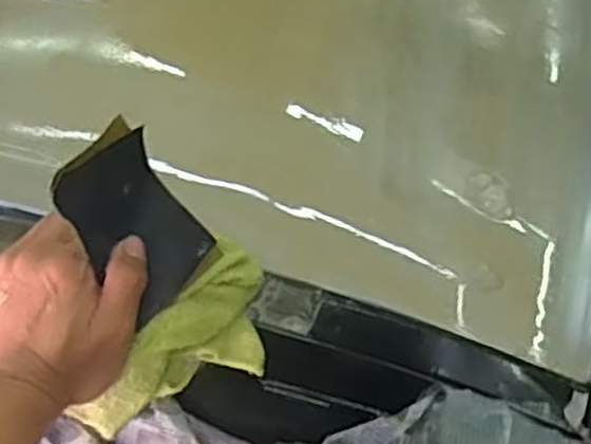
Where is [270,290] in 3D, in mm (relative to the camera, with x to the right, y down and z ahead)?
(-16, 46, 563)

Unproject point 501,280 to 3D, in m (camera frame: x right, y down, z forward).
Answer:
(0.150, 0.042, 0.584)

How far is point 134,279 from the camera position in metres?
0.475

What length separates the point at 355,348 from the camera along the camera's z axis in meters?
0.549

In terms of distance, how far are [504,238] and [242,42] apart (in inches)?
9.49

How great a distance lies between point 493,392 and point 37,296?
0.302 metres

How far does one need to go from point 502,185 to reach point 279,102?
18.1 cm

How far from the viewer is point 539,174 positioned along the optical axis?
0.630 metres

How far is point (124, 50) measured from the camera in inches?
23.07

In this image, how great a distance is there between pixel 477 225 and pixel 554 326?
0.092 metres

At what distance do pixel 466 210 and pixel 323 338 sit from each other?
5.67 inches

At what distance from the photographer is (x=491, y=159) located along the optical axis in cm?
61.9

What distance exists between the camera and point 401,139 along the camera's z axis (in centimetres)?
60.9

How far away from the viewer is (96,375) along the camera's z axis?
476 mm

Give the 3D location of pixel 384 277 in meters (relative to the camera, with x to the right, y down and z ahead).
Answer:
(0.064, 0.039, 0.578)

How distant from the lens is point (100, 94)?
22.68 inches

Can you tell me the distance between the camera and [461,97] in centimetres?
62.7

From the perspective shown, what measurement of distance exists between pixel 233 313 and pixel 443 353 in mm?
151
